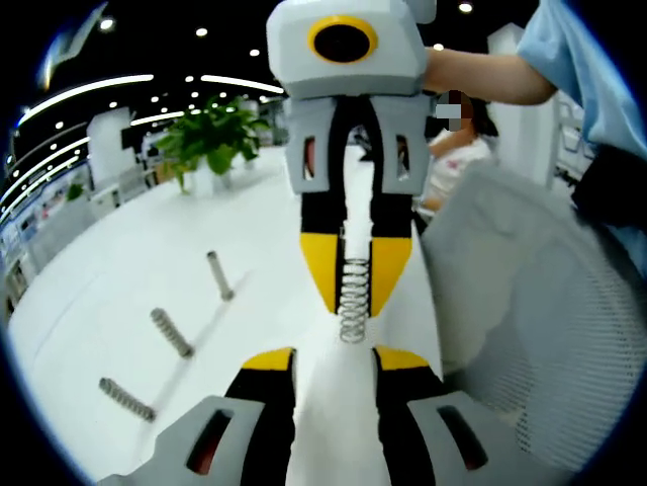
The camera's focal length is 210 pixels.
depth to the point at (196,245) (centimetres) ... 31.6
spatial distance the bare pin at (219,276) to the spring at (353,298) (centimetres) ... 15.4
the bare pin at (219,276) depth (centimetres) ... 20.1
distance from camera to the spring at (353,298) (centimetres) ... 11.5
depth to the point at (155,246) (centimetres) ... 31.7
